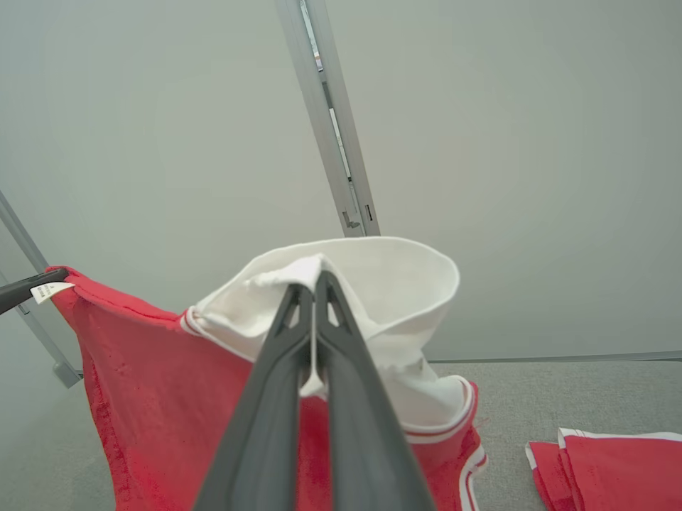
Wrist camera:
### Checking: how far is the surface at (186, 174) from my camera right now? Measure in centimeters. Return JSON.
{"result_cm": 70}

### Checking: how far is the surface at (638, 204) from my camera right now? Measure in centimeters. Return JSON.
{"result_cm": 58}

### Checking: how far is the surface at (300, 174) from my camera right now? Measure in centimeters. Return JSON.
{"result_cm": 66}

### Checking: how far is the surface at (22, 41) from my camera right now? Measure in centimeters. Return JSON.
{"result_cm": 61}

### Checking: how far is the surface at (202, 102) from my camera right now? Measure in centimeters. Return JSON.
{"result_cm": 62}

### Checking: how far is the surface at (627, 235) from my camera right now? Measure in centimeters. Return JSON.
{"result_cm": 60}

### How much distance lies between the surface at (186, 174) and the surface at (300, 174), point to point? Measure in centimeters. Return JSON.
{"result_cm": 25}

